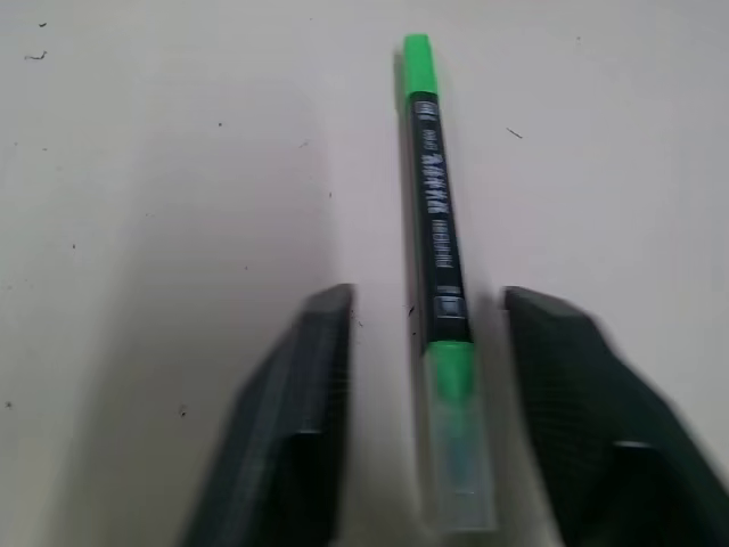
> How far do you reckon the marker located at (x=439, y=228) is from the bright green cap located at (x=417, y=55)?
0.071 m.
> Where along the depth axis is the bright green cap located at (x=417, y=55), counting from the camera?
0.145 m.
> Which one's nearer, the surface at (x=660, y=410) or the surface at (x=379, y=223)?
The surface at (x=660, y=410).
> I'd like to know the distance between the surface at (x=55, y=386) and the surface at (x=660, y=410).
0.112 m.
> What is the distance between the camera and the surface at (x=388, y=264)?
0.115 m.
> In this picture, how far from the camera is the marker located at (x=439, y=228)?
0.106 m.
